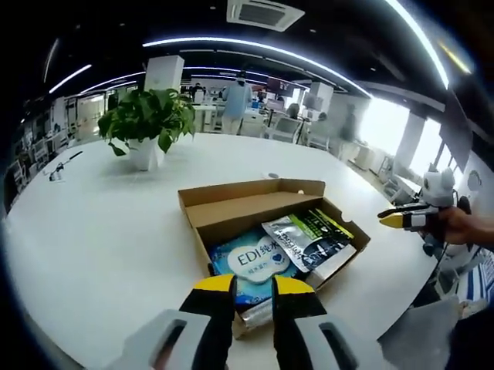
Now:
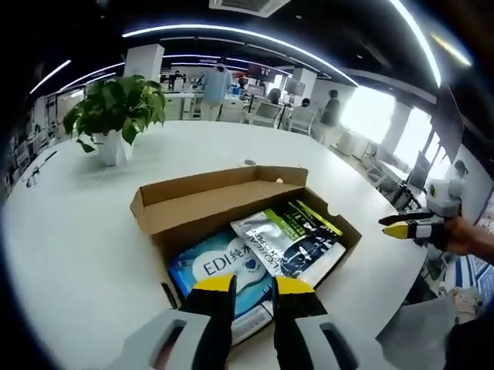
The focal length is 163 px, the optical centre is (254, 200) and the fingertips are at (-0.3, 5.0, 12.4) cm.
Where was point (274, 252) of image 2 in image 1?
[297, 248]
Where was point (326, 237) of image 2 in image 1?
[340, 239]
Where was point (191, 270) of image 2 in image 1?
[226, 261]
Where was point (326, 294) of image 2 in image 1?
[336, 290]
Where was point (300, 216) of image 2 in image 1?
[318, 221]
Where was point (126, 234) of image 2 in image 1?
[162, 231]
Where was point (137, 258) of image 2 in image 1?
[173, 252]
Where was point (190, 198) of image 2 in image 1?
[223, 203]
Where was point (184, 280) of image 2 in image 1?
[219, 269]
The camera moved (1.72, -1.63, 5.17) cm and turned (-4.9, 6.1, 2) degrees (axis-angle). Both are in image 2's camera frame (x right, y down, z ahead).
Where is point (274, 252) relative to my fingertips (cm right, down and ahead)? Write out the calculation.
Same point in image 1: (297, 248)
Lens distortion: small
Without the rotation = (297, 248) rotated by (4.9, -6.1, -2) degrees = (280, 231)
Parallax in y = 231 − 252 = -21 px
Pixels from centre = 231 − 200 = 31 px
Depth = (focal length × move down − pixels from centre × move ahead) / parallax = (163 × (-1.63) − 31 × 5.17) / (-21) = (-265.69 − 160.27) / (-21) = -425.96 / (-21) = 20.3 cm
Right of the camera ≈ 2.6 cm
Down from the camera ≈ 6.8 cm
From the fingertips = (right, down, depth) − fingertips = (2.6, 6.8, 20.3) − (-0.3, 5.0, 12.4) = (2.9, 1.8, 7.9) cm
Between the fingers? no
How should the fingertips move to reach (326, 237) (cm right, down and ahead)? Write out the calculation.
Same point in image 1: (340, 239)
Lens distortion: too large to triangulate
Depth by eye ≈ 25.2 cm
Right of the camera ≈ 12.2 cm
Down from the camera ≈ 6.2 cm
From the fingertips = (right, down, depth) − fingertips = (12.2, 6.2, 25.2) − (-0.3, 5.0, 12.4) = (12.5, 1.2, 12.8) cm
Between the fingers? no
